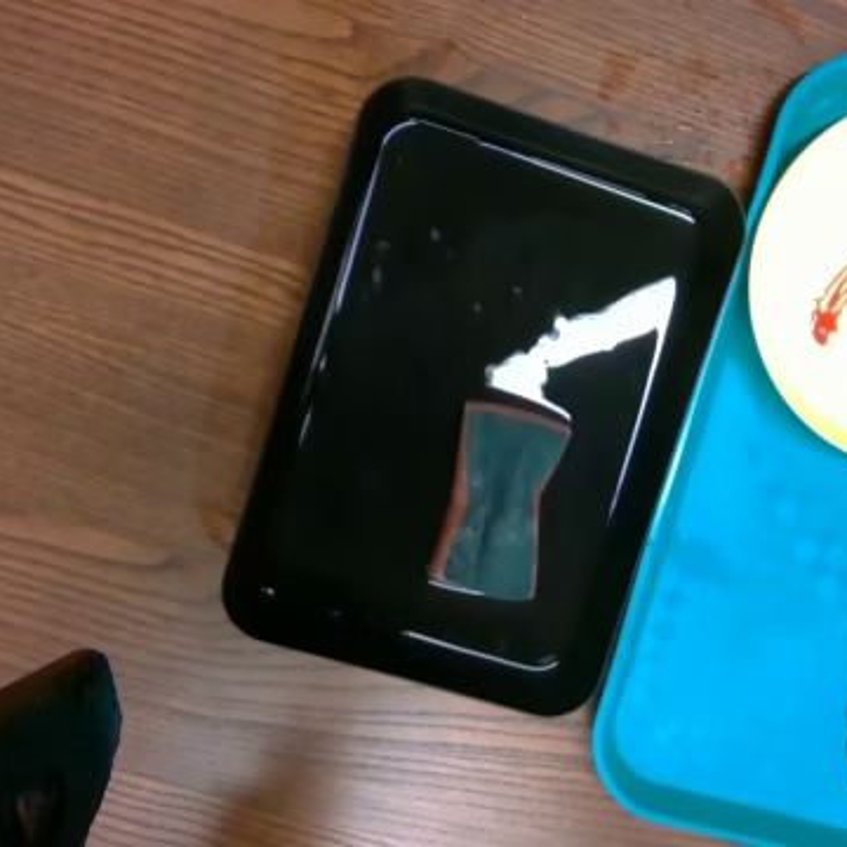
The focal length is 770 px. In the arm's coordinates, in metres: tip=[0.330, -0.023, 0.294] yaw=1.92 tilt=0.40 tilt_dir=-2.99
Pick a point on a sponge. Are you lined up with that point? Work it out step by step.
Sponge: at (497, 492)
Going straight down, the gripper lands at: (438, 451)
Gap right in the image ≈ 0.032 m
Gap up in the image ≈ -0.021 m
Image right, in the arm's axes = (cos(yaw), sin(yaw)) = (cos(1.92), sin(1.92)) = (-0.342, 0.940)
Image up, in the arm's axes = (-sin(yaw), cos(yaw)) = (-0.940, -0.342)
Move = gap right · image right + gap up · image up = 0.032 · (-0.342, 0.940) + (-0.021) · (-0.940, -0.342) = (0.009, 0.037) m
New position = tip + move = (0.330, -0.023) + (0.009, 0.037) = (0.339, 0.014) m
Length of the move = √(0.009² + 0.037²) = 0.038 m
Lined up (within 0.02 m)? 0.038 ≥ 0.02, so no
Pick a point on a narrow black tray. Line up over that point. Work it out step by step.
Narrow black tray: at (356, 309)
Going straight down, the gripper lands at: (438, 451)
Gap right in the image ≈ -0.041 m
Gap up in the image ≈ 0.071 m
Image right, in the arm's axes = (cos(yaw), sin(yaw)) = (cos(1.92), sin(1.92)) = (-0.342, 0.940)
Image up, in the arm's axes = (-sin(yaw), cos(yaw)) = (-0.940, -0.342)
Move = gap right · image right + gap up · image up = -0.041 · (-0.342, 0.940) + 0.071 · (-0.940, -0.342) = (-0.053, -0.063) m
New position = tip + move = (0.330, -0.023) + (-0.053, -0.063) = (0.277, -0.086) m
Length of the move = √((-0.053)² + (-0.063)²) = 0.082 m
Already lined up (within 0.02 m)? 0.082 ≥ 0.02, so no
